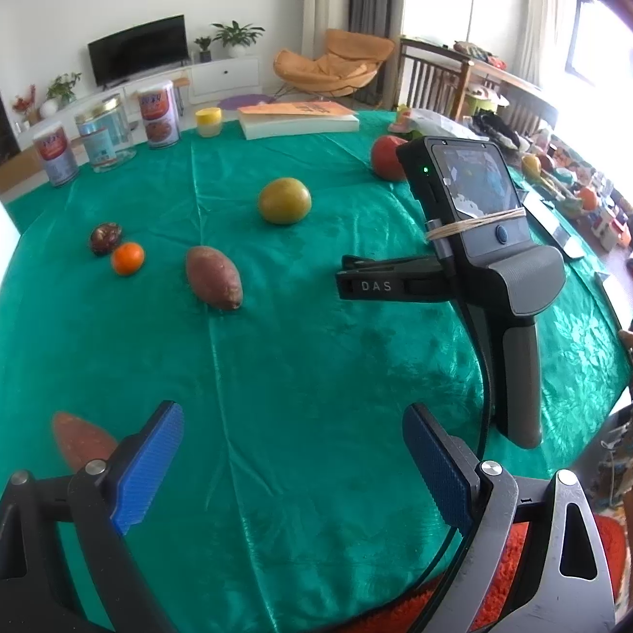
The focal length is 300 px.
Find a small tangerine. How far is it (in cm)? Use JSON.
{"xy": [128, 259], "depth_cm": 25.7}
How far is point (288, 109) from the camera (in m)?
0.452
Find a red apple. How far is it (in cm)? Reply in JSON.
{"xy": [384, 158], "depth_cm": 33.7}
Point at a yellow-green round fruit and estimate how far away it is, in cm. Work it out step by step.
Position in the image: (285, 200)
Opposite edges: (257, 201), (312, 201)
Size in the image = 312 - 257 = 55 px
Physical size ~ 5.5 cm
Depth = focal length * physical size / size in the image = 300 * 5.5 / 55 = 30.0 cm
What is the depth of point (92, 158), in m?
0.388
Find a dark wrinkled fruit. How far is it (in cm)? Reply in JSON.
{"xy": [105, 238], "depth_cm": 27.9}
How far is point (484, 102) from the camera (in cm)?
121.9
